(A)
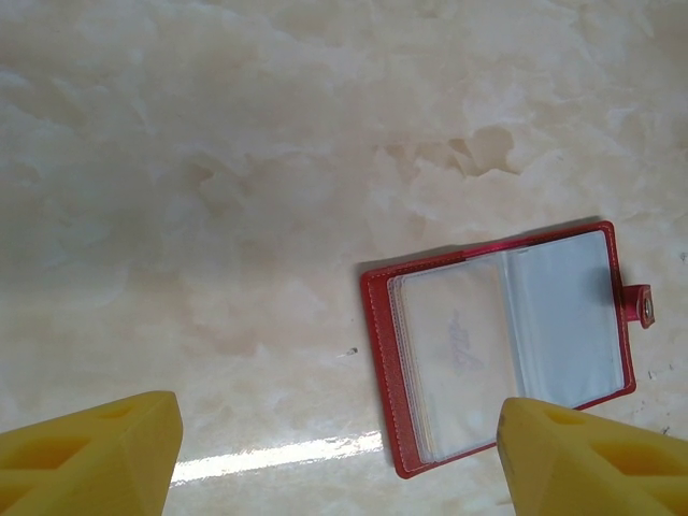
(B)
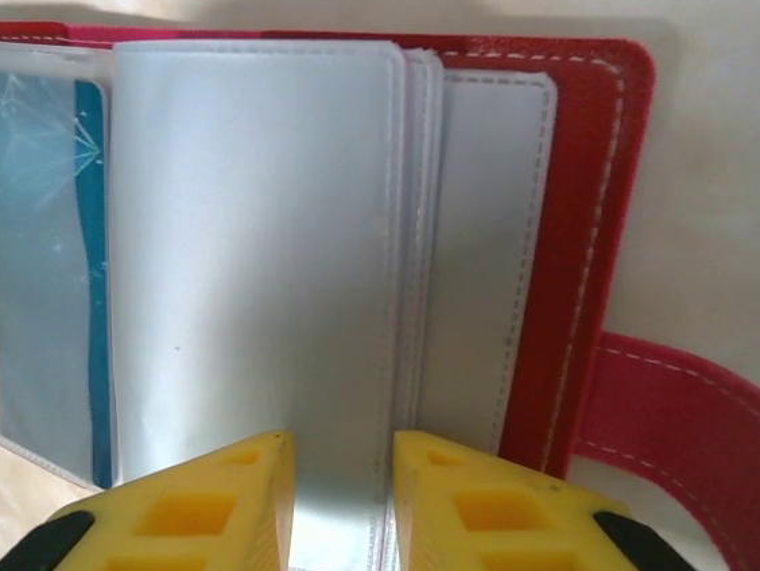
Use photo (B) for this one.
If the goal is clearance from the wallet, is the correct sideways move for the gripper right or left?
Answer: Right.
